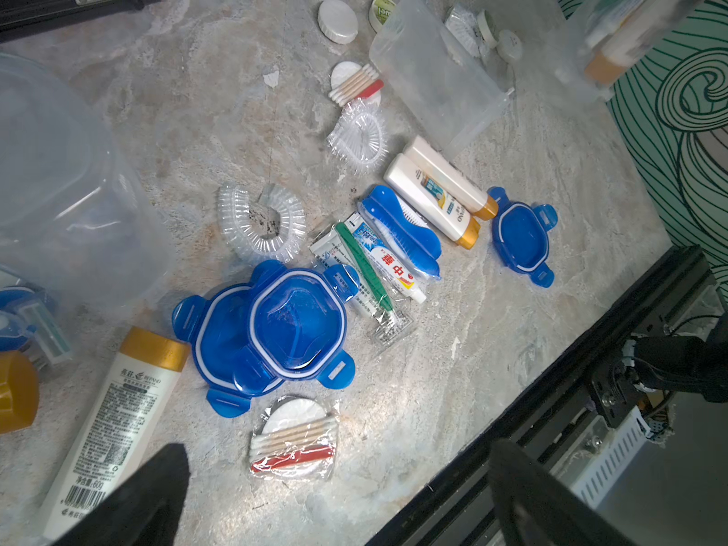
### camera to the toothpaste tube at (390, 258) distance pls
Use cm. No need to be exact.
31 cm.

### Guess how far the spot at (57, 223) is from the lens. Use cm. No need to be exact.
10 cm.

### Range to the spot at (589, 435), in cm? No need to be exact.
39 cm.

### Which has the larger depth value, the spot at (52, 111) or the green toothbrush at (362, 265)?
The green toothbrush at (362, 265).

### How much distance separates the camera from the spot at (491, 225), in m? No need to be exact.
0.39 m.

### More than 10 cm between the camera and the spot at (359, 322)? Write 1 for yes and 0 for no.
1

